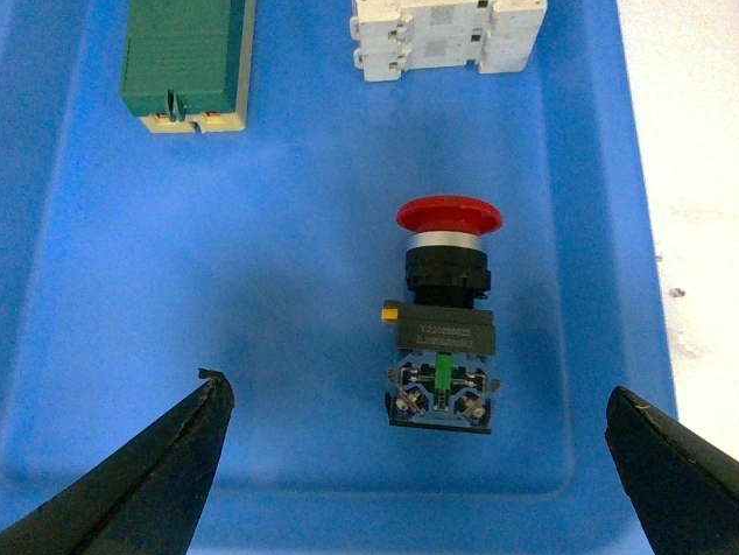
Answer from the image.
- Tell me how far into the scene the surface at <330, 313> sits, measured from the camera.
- Approx. 18.5 centimeters.
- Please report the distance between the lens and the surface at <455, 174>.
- Approx. 19.7 centimeters.
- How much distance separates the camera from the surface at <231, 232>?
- Approx. 19.6 centimeters.
